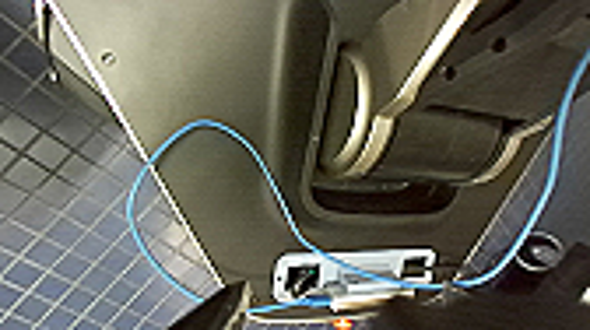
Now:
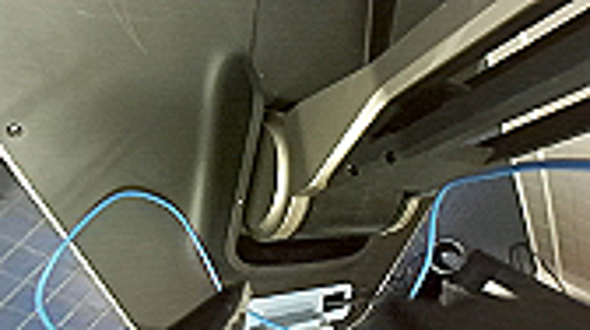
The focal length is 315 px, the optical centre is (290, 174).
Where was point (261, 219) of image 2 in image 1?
[336, 154]
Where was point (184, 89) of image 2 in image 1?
[257, 21]
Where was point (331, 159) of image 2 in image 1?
[423, 63]
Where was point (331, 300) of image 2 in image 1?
[412, 264]
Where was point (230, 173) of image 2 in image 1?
[303, 108]
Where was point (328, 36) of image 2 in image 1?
out of view
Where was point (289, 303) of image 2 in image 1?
[365, 262]
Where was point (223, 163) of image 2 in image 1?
[296, 98]
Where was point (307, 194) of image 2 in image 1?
[391, 114]
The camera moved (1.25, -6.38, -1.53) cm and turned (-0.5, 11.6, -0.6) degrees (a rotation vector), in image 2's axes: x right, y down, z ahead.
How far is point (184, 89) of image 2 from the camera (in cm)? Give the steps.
Same point in image 1: (257, 21)
Lens distortion: small
Without the rotation = (257, 21) rotated by (0.5, -11.6, 0.6) degrees = (192, 10)
Shift in y = 10 − 89 = -79 px
Pixels from centre = 10 − 174 = -164 px
Depth = (focal length × move down − pixels from centre × move ahead) / shift = (315 × (-6.38) − (-164) × (-1.53)) / (-79) = (-2009.7 − 250.92) / (-79) = -2260.62 / (-79) = 28.6 cm
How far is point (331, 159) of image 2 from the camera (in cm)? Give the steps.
Same point in image 1: (423, 63)
Lens distortion: small
Without the rotation = (423, 63) rotated by (0.5, -11.6, 0.6) degrees = (354, 68)
Shift in y = 68 − 159 = -91 px
Pixels from centre = 68 − 174 = -106 px
Depth = (focal length × move down − pixels from centre × move ahead) / shift = (315 × (-6.38) − (-106) × (-1.53)) / (-91) = (-2009.7 − 162.18) / (-91) = -2171.88 / (-91) = 23.9 cm
